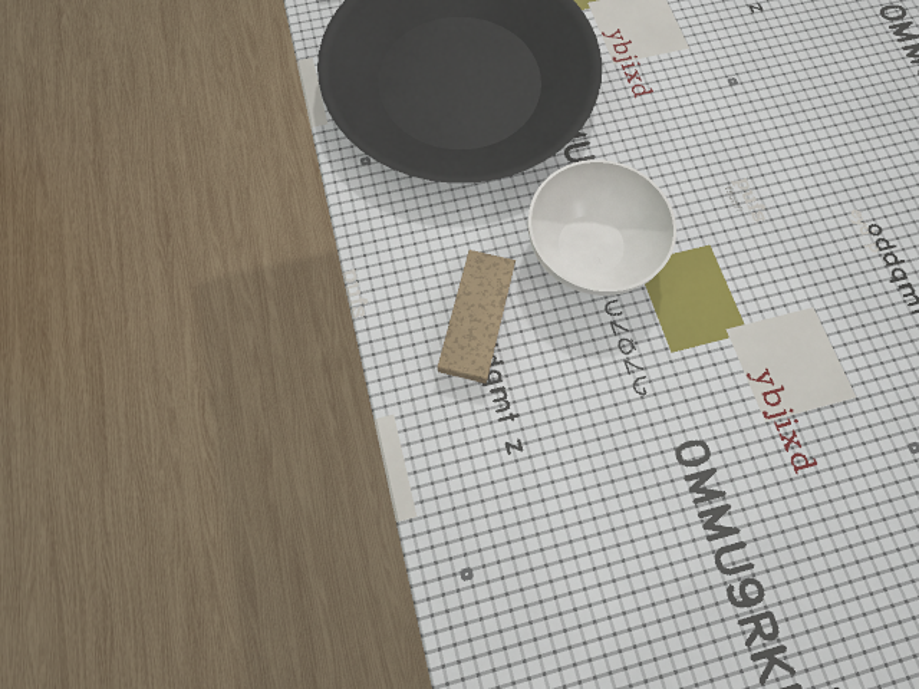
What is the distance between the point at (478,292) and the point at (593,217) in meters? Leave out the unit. 0.110
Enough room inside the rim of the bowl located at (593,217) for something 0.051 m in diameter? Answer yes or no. yes
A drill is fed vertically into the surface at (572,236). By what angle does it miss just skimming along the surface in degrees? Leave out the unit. 90
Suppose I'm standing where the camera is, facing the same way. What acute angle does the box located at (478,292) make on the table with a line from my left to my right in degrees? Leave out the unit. 76
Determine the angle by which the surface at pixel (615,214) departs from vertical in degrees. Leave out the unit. 59
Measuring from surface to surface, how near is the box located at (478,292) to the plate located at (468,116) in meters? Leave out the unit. 0.049
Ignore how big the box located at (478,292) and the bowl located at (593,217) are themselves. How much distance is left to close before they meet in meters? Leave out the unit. 0.014
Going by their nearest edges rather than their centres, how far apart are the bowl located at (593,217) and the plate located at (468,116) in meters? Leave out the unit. 0.017
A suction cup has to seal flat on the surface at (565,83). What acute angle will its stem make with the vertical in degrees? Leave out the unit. 27
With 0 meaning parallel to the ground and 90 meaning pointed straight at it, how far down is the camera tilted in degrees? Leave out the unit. 73
